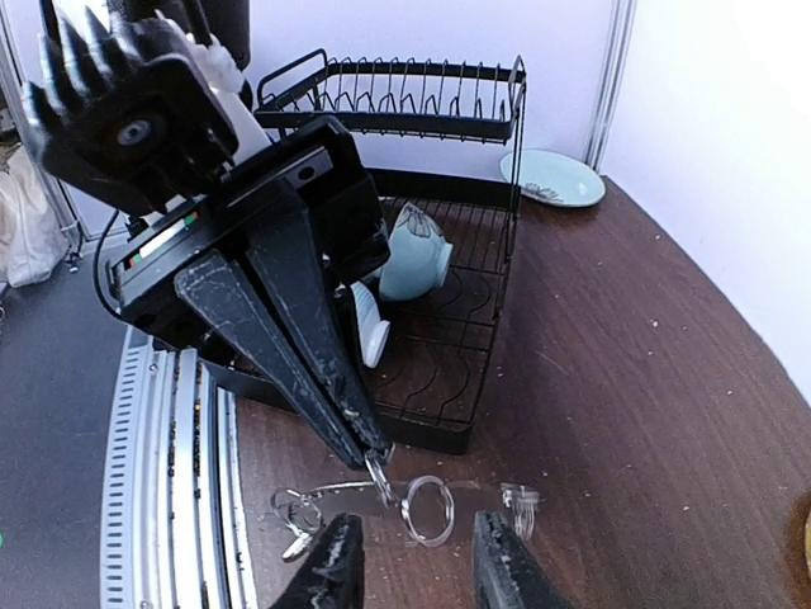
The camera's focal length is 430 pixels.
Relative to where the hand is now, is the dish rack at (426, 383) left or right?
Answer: Confirmed: right.
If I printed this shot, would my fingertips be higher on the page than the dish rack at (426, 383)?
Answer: No.
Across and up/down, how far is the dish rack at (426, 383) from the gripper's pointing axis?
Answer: Aligning the claw with the dish rack at (426, 383) in the end effector's frame takes 14 millimetres to the right and 160 millimetres down.
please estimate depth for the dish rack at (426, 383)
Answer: The dish rack at (426, 383) sits about 432 millimetres away.
